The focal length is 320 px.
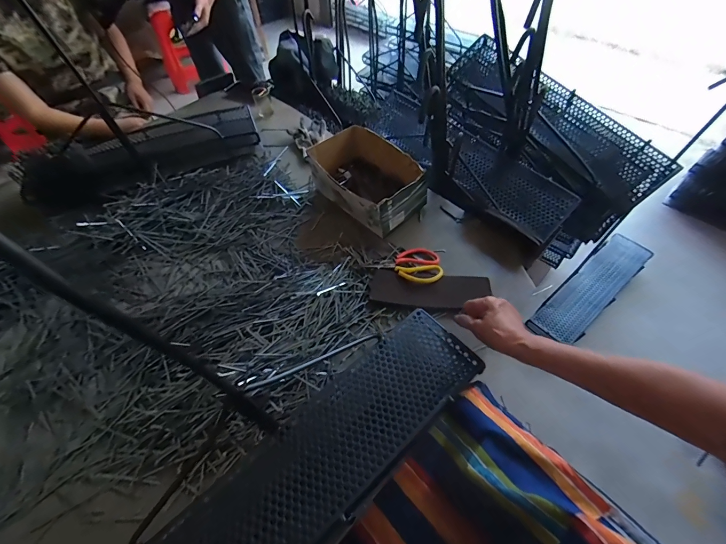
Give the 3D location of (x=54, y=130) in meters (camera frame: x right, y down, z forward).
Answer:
(-1.100, -0.503, 1.139)

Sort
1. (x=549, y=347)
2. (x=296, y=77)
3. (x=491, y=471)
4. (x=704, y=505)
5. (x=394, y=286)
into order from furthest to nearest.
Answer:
(x=296, y=77), (x=704, y=505), (x=394, y=286), (x=491, y=471), (x=549, y=347)

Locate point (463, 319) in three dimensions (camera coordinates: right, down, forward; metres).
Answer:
(0.169, 0.080, 0.535)

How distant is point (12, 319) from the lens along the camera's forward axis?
26.96 inches

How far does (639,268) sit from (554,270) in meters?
0.359

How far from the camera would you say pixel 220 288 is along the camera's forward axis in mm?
710

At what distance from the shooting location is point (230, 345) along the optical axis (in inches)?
24.17

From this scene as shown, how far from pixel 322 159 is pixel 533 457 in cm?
84.8

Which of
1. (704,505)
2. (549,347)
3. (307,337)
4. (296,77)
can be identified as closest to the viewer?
(549,347)

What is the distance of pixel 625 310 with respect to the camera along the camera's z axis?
63.94 inches

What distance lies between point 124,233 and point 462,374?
84.4 centimetres

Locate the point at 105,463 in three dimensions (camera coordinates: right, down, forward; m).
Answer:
(-0.431, 0.322, 0.536)

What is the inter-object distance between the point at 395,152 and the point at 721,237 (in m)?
1.570

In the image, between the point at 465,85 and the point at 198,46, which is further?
the point at 198,46

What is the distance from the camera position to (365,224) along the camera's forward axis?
804 mm

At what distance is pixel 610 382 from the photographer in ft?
1.221

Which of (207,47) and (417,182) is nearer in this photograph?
(417,182)

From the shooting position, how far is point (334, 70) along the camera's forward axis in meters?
1.276

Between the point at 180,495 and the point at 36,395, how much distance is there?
0.359m

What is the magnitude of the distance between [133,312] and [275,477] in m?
0.502

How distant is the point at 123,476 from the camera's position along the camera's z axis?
521mm

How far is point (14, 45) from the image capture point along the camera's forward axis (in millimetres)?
957

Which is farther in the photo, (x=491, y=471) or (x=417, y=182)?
(x=417, y=182)
